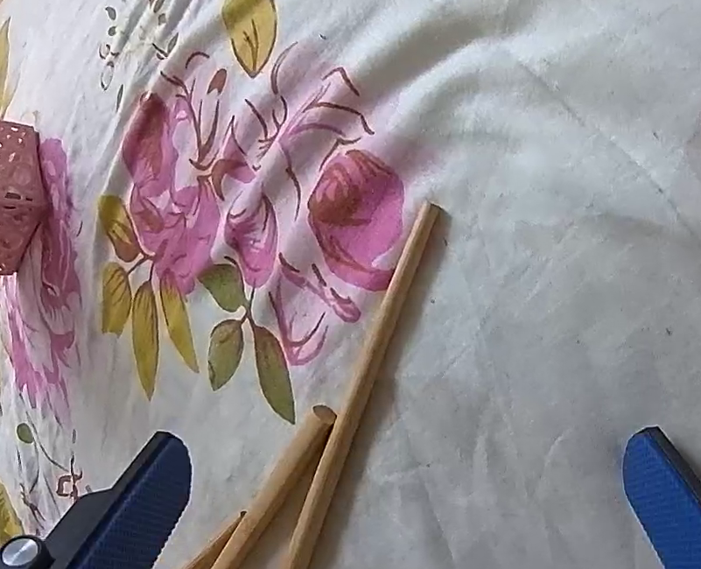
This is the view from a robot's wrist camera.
How far does pixel (245, 533) lie from the point of view of this shot? Give it in centimeters.
=> 17.0
i need the depth for pixel (469, 531)
Give it in centimeters.
=> 12.7
From the camera, how far is pixel (375, 81)? Give it in centimeters.
=> 14.3
Need depth of pixel (435, 161) from the camera. Give it in centimeters.
=> 13.3
From the camera, how far is pixel (115, 376)? Give it in centimeters.
=> 22.4
How far is pixel (699, 108) from me, looking through this camera? Give it in centimeters.
=> 9.3
